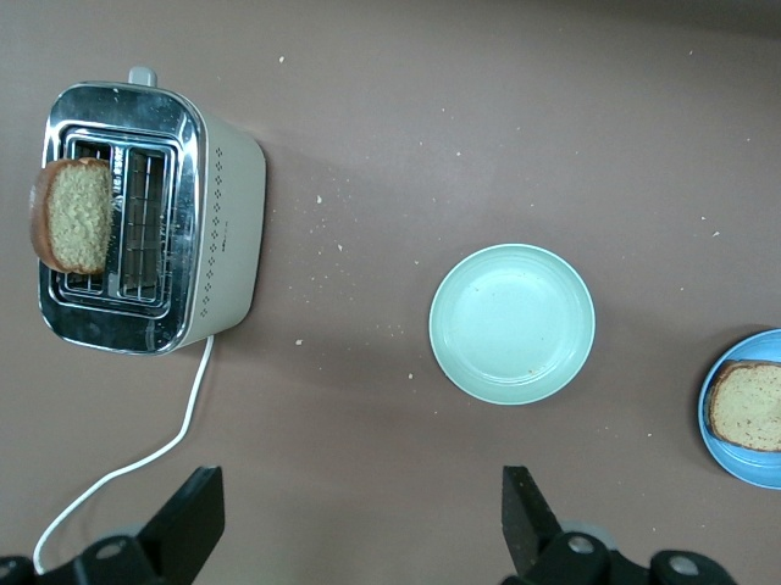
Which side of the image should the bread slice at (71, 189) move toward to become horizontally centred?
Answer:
right
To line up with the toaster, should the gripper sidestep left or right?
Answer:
left
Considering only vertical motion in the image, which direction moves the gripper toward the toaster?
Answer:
up
